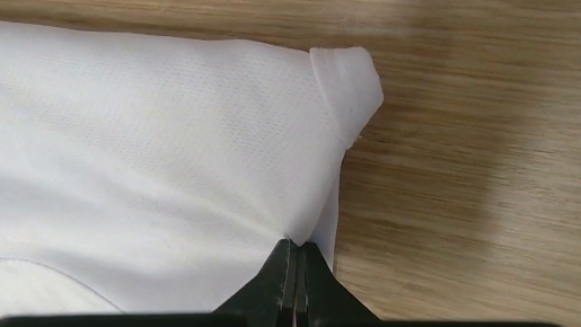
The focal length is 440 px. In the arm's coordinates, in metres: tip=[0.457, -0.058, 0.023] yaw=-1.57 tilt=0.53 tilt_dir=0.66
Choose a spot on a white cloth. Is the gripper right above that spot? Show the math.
White cloth: pixel (126, 171)
Going straight down, the gripper lands at: (303, 240)
Error right in the picture ~ -0.070 m
Error up in the picture ~ 0.017 m
Picture right, in the arm's axes = (cos(yaw), sin(yaw)) = (cos(-1.57), sin(-1.57)) = (0.001, -1.000)
Picture up, in the arm's axes = (-sin(yaw), cos(yaw)) = (1.000, 0.001)
Move = error right * picture right + error up * picture up = -0.070 * (0.001, -1.000) + 0.017 * (1.000, 0.001) = (0.017, 0.070) m
Goal = tip + move = (0.457, -0.058) + (0.017, 0.070) = (0.474, 0.012) m
Distance to move = sqrt(0.017**2 + 0.070**2) = 0.072 m
Lined up (within 0.02 m)? 0.072 >= 0.02, so no
